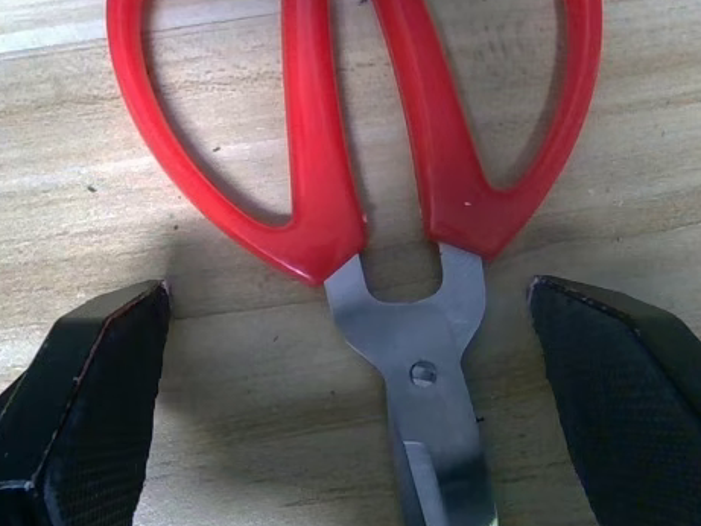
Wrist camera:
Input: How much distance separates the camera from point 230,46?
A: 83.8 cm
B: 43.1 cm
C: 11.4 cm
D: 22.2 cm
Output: C
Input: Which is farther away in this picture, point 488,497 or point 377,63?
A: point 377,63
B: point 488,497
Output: A
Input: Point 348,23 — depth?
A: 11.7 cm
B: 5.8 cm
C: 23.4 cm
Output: A
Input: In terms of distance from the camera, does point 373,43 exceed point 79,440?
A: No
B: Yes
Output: B
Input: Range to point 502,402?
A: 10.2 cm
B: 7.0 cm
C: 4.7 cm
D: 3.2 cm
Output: A
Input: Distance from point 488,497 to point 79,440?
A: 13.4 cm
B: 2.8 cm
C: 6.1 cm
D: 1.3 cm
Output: C
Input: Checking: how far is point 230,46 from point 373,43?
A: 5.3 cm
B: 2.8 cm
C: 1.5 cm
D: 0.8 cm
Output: B
